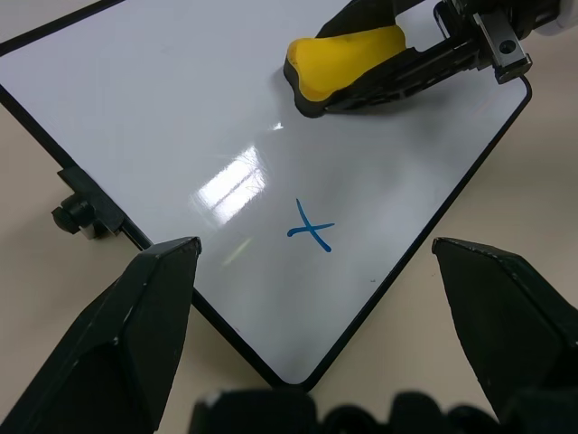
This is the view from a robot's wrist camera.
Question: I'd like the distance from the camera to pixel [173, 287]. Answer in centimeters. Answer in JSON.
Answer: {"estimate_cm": 8.3}

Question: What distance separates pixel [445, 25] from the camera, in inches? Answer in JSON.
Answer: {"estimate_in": 7.1}

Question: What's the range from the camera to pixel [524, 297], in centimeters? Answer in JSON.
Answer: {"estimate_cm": 6.8}

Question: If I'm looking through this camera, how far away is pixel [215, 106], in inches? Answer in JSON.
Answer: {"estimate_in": 7.0}

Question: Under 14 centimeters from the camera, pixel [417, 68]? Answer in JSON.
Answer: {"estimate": false}

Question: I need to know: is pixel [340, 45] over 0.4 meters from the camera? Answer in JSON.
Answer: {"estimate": false}

